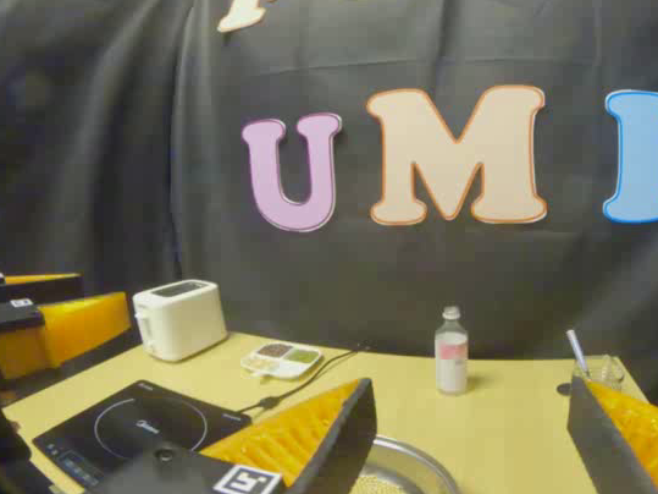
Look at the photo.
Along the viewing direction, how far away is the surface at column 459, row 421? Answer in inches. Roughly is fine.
Its depth is about 24 inches.

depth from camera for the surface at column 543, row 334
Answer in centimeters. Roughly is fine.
About 77 centimeters.

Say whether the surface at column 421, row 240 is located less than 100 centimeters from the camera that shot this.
yes

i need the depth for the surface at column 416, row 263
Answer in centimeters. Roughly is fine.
Depth: 86 centimeters.

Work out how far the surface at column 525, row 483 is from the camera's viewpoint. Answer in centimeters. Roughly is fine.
The camera is 41 centimeters from the surface at column 525, row 483.

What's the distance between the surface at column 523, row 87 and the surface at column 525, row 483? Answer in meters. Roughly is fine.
Somewhere around 0.83 meters.

